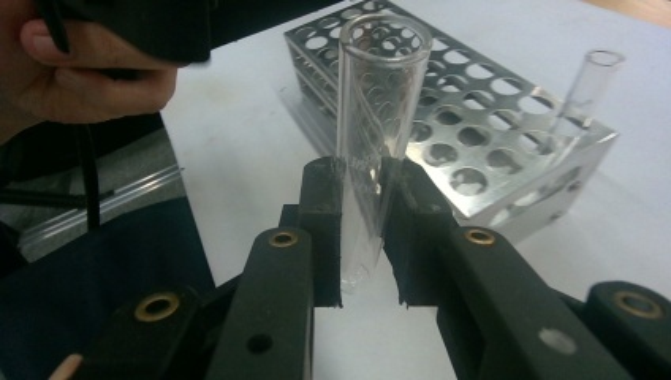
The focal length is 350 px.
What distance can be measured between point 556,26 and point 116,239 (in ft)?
1.69

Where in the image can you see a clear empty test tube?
[377,103]

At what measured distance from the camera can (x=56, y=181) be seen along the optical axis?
4.295 ft

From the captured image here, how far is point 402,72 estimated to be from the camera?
6.5cm

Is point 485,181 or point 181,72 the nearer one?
point 485,181

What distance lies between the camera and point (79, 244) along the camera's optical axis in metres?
0.32

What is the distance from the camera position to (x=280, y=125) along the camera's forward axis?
0.34 m

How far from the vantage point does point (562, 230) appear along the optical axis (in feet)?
0.75

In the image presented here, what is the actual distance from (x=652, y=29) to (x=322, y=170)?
451mm

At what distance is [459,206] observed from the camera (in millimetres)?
168

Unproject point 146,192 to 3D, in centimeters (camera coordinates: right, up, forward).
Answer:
(-68.2, -1.0, 123.9)

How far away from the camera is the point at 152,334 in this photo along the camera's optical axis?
53 millimetres

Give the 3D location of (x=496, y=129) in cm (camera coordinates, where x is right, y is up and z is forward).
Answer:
(9.2, 3.5, 19.6)

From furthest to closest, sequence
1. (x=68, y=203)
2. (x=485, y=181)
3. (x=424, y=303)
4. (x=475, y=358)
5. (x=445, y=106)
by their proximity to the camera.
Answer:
(x=68, y=203)
(x=445, y=106)
(x=485, y=181)
(x=424, y=303)
(x=475, y=358)

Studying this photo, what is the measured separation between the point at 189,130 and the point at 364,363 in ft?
0.94

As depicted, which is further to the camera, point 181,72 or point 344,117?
point 181,72

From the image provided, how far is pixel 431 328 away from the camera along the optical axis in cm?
20.3

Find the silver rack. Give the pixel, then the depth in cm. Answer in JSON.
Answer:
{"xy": [477, 119], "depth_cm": 20.3}

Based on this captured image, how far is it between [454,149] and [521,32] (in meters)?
0.29
